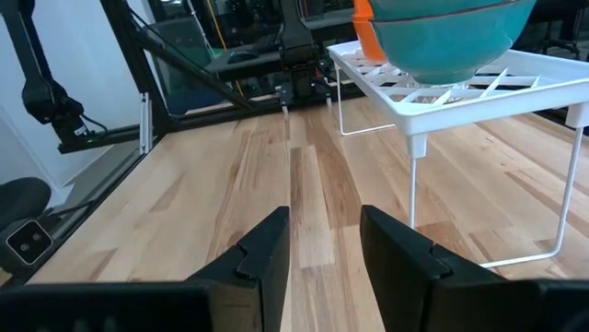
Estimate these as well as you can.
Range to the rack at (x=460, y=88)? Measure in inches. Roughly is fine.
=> 9 inches
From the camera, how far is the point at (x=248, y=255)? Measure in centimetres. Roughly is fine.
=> 7 centimetres
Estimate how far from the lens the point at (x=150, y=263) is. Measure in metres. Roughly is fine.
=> 0.34 metres
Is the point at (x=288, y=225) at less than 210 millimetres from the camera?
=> yes
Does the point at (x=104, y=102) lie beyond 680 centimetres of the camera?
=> no
